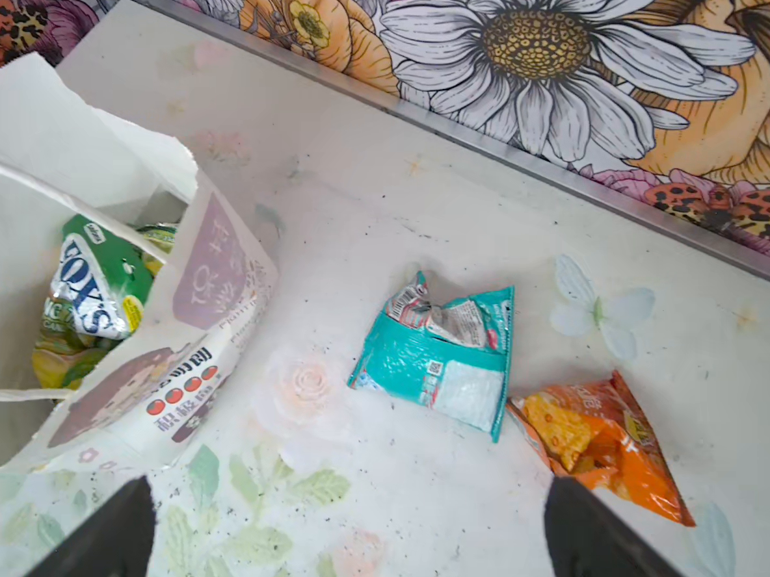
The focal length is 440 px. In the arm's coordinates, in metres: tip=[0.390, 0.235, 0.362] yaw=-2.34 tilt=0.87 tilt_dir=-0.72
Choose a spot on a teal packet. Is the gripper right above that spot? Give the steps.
Teal packet: at (434, 358)
Spot straight below the gripper: (366, 465)
Gap right in the image ≈ 0.064 m
Gap up in the image ≈ 0.084 m
Image right, in the arm's axes = (cos(yaw), sin(yaw)) = (cos(-2.34), sin(-2.34)) = (-0.696, -0.718)
Image up, in the arm's axes = (-sin(yaw), cos(yaw)) = (0.718, -0.696)
Move = gap right · image right + gap up · image up = 0.064 · (-0.696, -0.718) + 0.084 · (0.718, -0.696) = (0.016, -0.104) m
Goal = tip + move = (0.390, 0.235) + (0.016, -0.104) = (0.406, 0.131) m
Distance to move = √(0.016² + (-0.104)²) = 0.105 m
Lined up (within 0.02 m)? 0.105 ≥ 0.02, so no
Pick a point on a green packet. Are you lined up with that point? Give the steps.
Green packet: at (104, 274)
Spot straight below the gripper: (366, 465)
Gap right in the image ≈ -0.180 m
Gap up in the image ≈ 0.118 m
Image right, in the arm's axes = (cos(yaw), sin(yaw)) = (cos(-2.34), sin(-2.34)) = (-0.696, -0.718)
Image up, in the arm's axes = (-sin(yaw), cos(yaw)) = (0.718, -0.696)
Move = gap right · image right + gap up · image up = -0.180 · (-0.696, -0.718) + 0.118 · (0.718, -0.696) = (0.210, 0.047) m
Goal = tip + move = (0.390, 0.235) + (0.210, 0.047) = (0.600, 0.282) m
Distance to move = √(0.210² + 0.047²) = 0.215 m
Lined up (within 0.02 m)? 0.215 ≥ 0.02, so no
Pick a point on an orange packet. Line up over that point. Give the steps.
Orange packet: at (585, 423)
Spot straight below the gripper: (366, 465)
Gap right in the image ≈ 0.177 m
Gap up in the image ≈ 0.030 m
Image right, in the arm's axes = (cos(yaw), sin(yaw)) = (cos(-2.34), sin(-2.34)) = (-0.696, -0.718)
Image up, in the arm's axes = (-sin(yaw), cos(yaw)) = (0.718, -0.696)
Move = gap right · image right + gap up · image up = 0.177 · (-0.696, -0.718) + 0.030 · (0.718, -0.696) = (-0.102, -0.148) m
Goal = tip + move = (0.390, 0.235) + (-0.102, -0.148) = (0.288, 0.087) m
Distance to move = √((-0.102)² + (-0.148)²) = 0.180 m
Lined up to begin with (within 0.02 m)? 0.180 ≥ 0.02, so no
